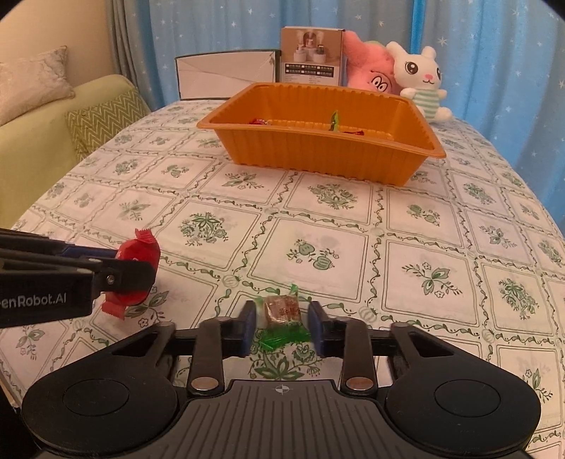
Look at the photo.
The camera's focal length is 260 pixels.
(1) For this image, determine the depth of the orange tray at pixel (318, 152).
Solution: Roughly 0.266 m.
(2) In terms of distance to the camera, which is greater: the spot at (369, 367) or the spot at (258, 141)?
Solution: The spot at (258, 141).
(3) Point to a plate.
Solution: Can't see any plate.
